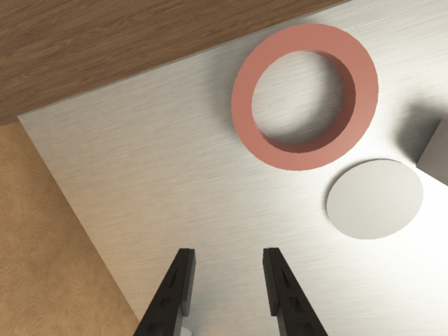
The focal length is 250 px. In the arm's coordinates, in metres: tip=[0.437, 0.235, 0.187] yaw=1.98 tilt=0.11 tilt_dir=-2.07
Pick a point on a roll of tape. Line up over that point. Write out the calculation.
Roll of tape: at (351, 112)
Where the gripper would land: (237, 160)
Offset right in the image ≈ 0.086 m
Offset up in the image ≈ 0.049 m
Image right, in the arm's axes = (cos(yaw), sin(yaw)) = (cos(1.98), sin(1.98)) = (-0.398, 0.917)
Image up, in the arm's axes = (-sin(yaw), cos(yaw)) = (-0.917, -0.398)
Move = offset right × image right + offset up × image up = 0.086 × (-0.398, 0.917) + 0.049 × (-0.917, -0.398) = (-0.079, 0.059) m
Goal = tip + move = (0.437, 0.235) + (-0.079, 0.059) = (0.358, 0.294) m
Distance to move = √((-0.079)² + 0.059²) = 0.099 m
Lined up already (within 0.02 m)? 0.099 ≥ 0.02, so no
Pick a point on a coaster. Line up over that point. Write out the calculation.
Coaster: at (374, 199)
Where the gripper would land: (237, 160)
Offset right in the image ≈ 0.128 m
Offset up in the image ≈ -0.035 m
Image right, in the arm's axes = (cos(yaw), sin(yaw)) = (cos(1.98), sin(1.98)) = (-0.398, 0.917)
Image up, in the arm's axes = (-sin(yaw), cos(yaw)) = (-0.917, -0.398)
Move = offset right × image right + offset up × image up = 0.128 × (-0.398, 0.917) + (-0.035) × (-0.917, -0.398) = (-0.019, 0.131) m
Goal = tip + move = (0.437, 0.235) + (-0.019, 0.131) = (0.418, 0.366) m
Distance to move = √((-0.019)² + 0.131²) = 0.132 m
Lined up already (within 0.02 m)? 0.132 ≥ 0.02, so no
